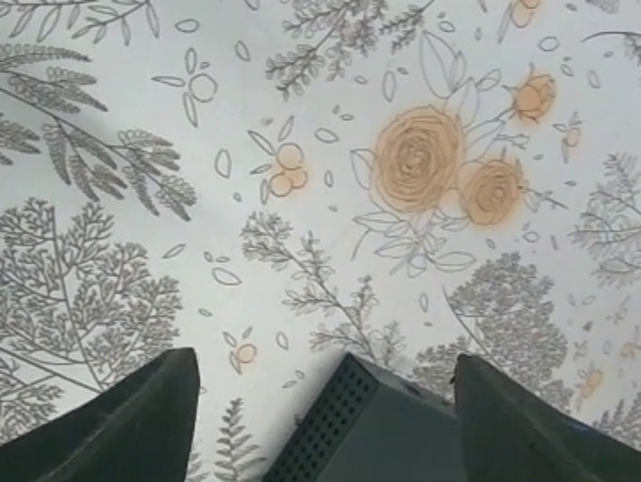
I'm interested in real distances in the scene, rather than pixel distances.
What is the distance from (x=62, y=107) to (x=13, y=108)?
0.041 ft

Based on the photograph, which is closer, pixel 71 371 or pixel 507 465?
pixel 507 465

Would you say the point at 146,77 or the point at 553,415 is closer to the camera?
the point at 553,415

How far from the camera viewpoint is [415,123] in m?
0.247

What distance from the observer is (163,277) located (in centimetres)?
22.3

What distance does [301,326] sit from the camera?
0.255 m

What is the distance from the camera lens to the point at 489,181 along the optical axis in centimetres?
27.2

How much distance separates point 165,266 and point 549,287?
178mm

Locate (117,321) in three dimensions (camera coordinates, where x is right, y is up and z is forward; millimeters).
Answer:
(-64, -26, 220)

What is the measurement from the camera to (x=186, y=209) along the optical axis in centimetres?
21.8

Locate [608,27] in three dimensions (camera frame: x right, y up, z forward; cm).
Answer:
(11.2, 8.3, 27.3)

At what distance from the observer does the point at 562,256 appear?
1.012ft

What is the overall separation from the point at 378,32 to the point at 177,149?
7.5cm

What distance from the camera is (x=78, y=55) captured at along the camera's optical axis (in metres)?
0.189

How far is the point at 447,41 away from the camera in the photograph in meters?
0.241

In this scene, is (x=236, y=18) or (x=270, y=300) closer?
(x=236, y=18)

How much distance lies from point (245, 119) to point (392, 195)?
6.4 centimetres

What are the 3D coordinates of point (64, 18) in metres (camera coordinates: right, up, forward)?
(-0.067, 0.058, 0.185)

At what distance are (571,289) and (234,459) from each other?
17.1cm

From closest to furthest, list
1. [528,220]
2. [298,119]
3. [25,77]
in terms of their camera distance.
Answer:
1. [25,77]
2. [298,119]
3. [528,220]

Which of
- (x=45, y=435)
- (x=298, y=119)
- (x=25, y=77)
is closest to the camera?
(x=45, y=435)

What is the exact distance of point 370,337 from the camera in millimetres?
272

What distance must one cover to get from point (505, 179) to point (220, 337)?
5.02 inches
